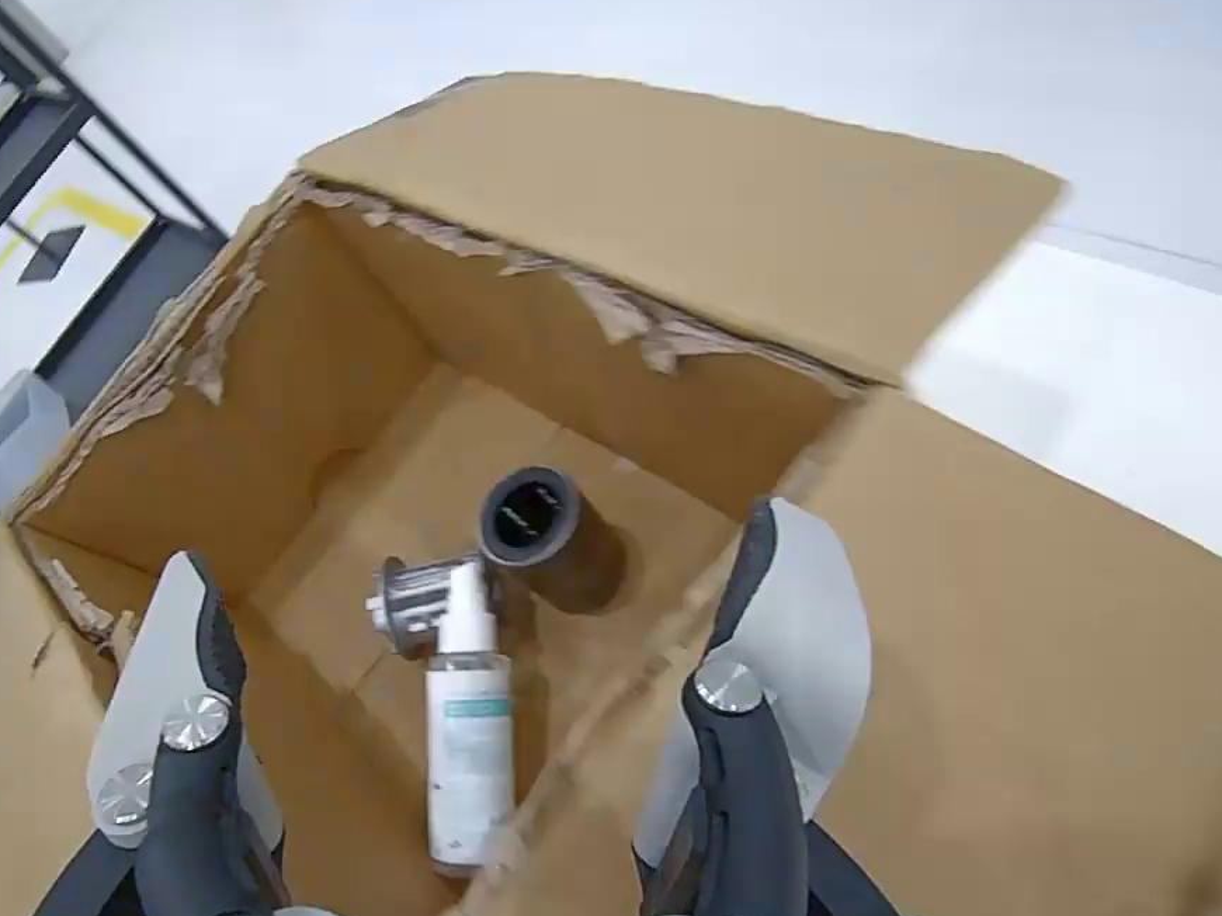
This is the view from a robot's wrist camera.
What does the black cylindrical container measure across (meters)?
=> The black cylindrical container is approximately 0.046m in width.
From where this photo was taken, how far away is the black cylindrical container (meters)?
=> The range from the camera to the black cylindrical container is 0.294m.
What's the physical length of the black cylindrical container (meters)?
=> In the real world, the longest dimension of the black cylindrical container is about 0.079m.
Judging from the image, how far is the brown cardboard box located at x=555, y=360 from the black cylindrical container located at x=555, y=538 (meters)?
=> Between the brown cardboard box and the black cylindrical container, the distance is 0.084m.
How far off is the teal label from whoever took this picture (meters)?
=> The teal label sits 0.303m from the camera.
